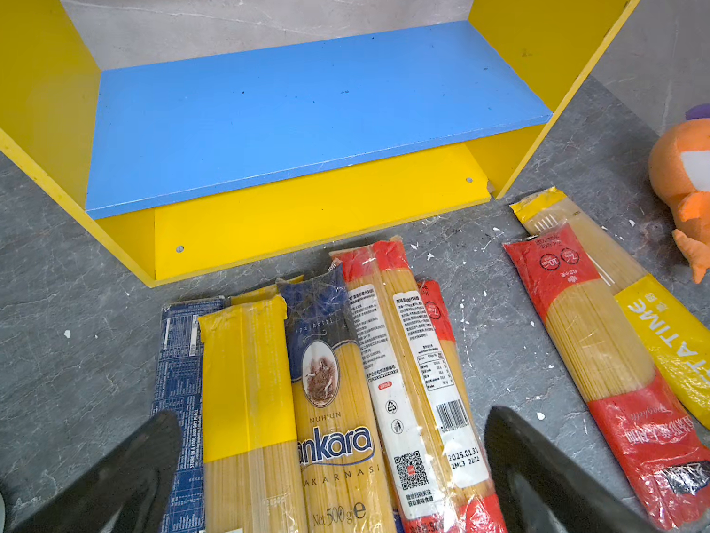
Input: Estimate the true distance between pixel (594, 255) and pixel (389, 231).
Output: About 26.0cm
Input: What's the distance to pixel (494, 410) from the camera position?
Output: About 9.7cm
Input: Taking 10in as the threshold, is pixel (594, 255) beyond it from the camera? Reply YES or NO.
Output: YES
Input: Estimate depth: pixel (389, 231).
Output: About 45.0cm
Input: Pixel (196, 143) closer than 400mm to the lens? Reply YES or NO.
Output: YES
